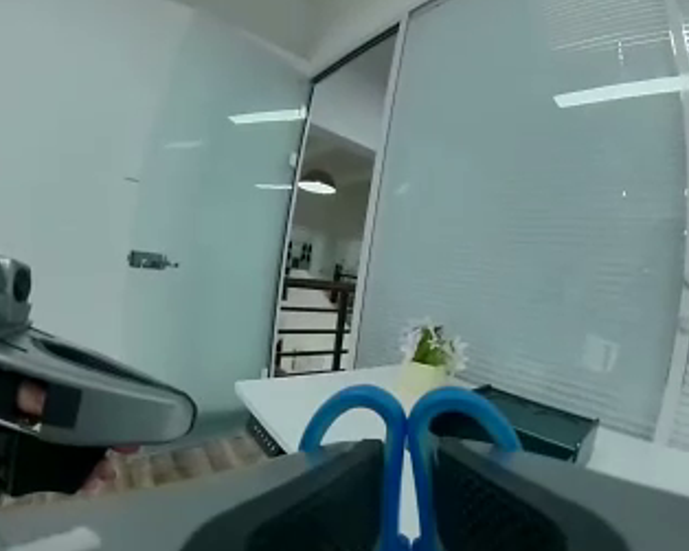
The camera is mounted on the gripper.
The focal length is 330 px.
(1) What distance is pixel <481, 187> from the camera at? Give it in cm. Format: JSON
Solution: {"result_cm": 99}
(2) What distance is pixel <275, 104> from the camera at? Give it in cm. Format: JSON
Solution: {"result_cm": 207}
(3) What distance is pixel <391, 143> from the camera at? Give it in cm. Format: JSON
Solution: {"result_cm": 139}
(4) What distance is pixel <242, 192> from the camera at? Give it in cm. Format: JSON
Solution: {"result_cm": 199}
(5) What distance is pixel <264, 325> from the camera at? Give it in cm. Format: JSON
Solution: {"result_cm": 222}
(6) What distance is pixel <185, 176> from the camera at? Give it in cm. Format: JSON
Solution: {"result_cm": 173}
